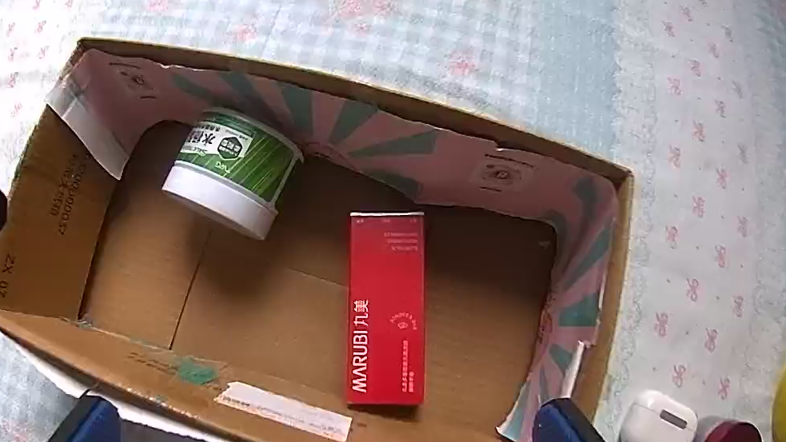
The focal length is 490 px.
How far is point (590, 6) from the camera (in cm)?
31.0
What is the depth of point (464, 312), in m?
0.29
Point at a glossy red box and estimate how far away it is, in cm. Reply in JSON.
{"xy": [385, 245], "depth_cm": 26.4}
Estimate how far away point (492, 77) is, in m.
0.31
